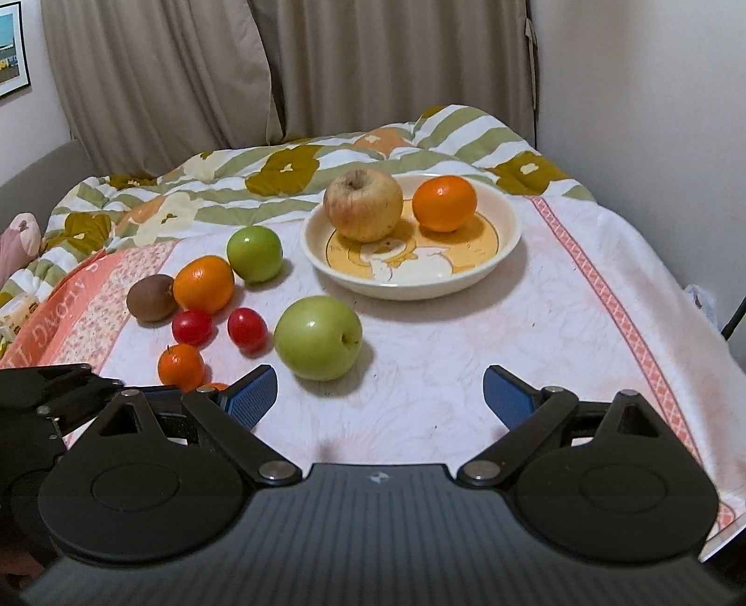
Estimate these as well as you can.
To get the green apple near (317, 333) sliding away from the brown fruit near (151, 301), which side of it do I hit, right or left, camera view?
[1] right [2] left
2
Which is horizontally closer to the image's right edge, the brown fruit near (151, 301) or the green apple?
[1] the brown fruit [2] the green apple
2
